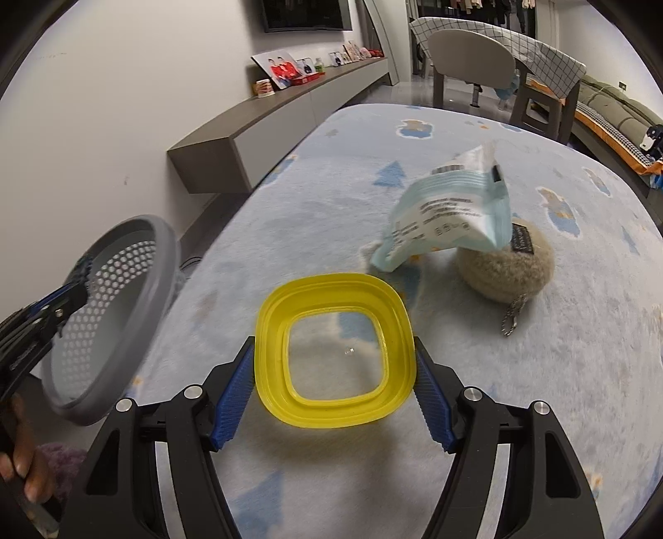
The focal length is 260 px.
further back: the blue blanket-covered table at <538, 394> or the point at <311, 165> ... point at <311, 165>
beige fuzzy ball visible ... Yep.
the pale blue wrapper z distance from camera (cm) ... 12.0
